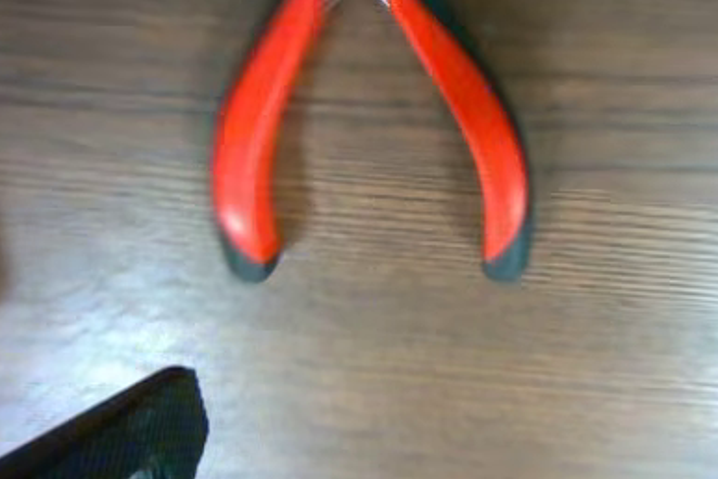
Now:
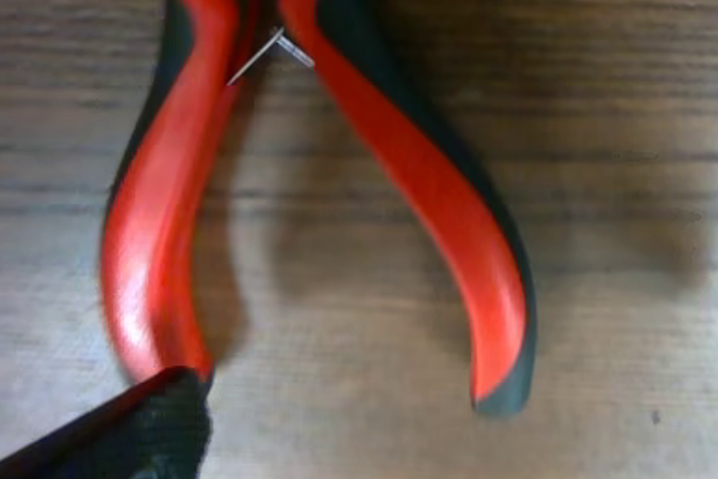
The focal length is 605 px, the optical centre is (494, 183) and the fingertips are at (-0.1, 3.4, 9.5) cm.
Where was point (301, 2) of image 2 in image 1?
out of view
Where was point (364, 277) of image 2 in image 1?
[408, 171]
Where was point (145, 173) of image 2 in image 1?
[250, 80]
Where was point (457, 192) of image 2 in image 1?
[485, 101]
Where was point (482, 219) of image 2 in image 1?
[501, 123]
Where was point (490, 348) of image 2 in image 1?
[499, 223]
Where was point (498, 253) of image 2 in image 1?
[510, 150]
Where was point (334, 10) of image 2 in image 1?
out of view
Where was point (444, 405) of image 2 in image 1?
[461, 284]
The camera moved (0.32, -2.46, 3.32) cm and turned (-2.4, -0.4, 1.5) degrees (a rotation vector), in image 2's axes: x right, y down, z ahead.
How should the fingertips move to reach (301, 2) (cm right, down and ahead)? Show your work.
Same point in image 1: out of view, so can't triangulate
Estimated depth ≈ 7.7 cm
Right of the camera = (x - centre x) * depth / focal length = (301 - 494) * 7.7 / 605 = -2.5 cm
Down from the camera = (y - centre y) * depth / focal length = (2 - 183) * 7.7 / 605 = -2.3 cm
From the fingertips = (right, down, depth) - fingertips = (-2.5, -2.3, 7.7) - (-0.1, 3.4, 9.5) = (-2.4, -5.7, -1.8) cm
Between the fingers? no
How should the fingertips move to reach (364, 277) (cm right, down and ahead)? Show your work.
Same point in image 1: (408, 171)
Lens distortion: small
With the camera's turn undone = (408, 171) rotated by (2.4, 0.4, -1.5) degrees = (412, 148)
Parallax in y = 148 - 277 = -129 px
Pixels from centre = 148 - 183 = -35 px
Depth = (focal length * move down - pixels from centre * move ahead) / parallax = (605 * (-2.46) - (-35) * 3.32) / (-129) = (-1488.3 - (-116.2)) / (-129) = -1372.1 / (-129) = 10.6 cm
Right of the camera = (x - centre x) * depth / focal length = (364 - 494) * 10.6 / 605 = -2.3 cm
Down from the camera = (y - centre y) * depth / focal length = (277 - 183) * 10.6 / 605 = 1.6 cm
From the fingertips = (right, down, depth) - fingertips = (-2.3, 1.6, 10.6) - (-0.1, 3.4, 9.5) = (-2.2, -1.8, 1.1) cm
Between the fingers? no
